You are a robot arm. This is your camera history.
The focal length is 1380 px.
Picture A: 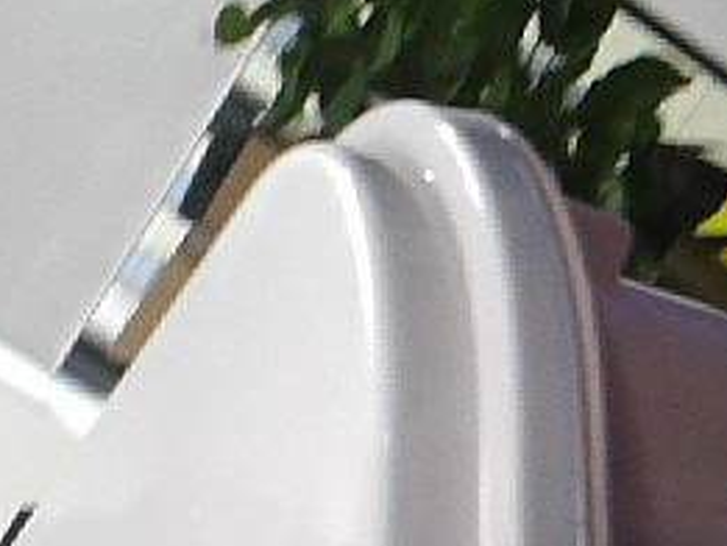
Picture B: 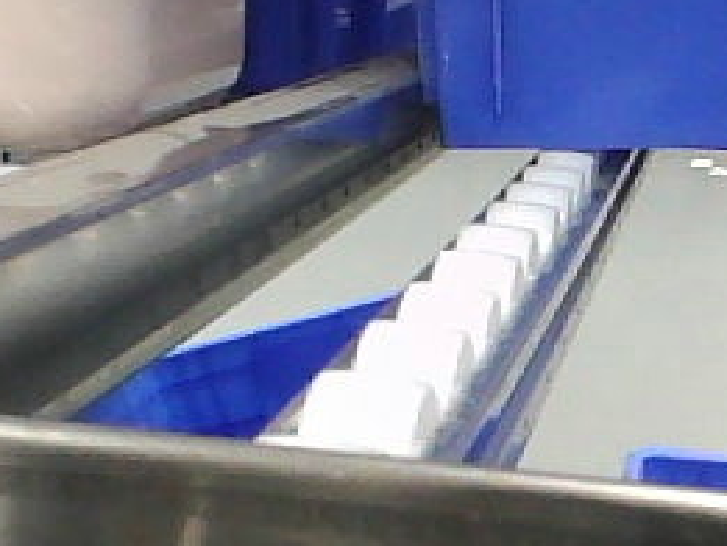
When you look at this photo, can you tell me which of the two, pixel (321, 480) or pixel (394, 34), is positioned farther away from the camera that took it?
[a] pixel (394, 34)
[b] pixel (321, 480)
a
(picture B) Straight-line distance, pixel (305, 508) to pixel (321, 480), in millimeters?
4 mm
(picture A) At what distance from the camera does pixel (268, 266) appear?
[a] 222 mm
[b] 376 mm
a
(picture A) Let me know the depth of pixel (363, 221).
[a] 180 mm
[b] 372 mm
a
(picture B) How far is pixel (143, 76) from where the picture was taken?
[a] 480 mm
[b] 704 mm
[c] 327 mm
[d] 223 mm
a
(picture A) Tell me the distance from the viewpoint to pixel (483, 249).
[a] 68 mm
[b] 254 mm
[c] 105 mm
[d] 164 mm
d
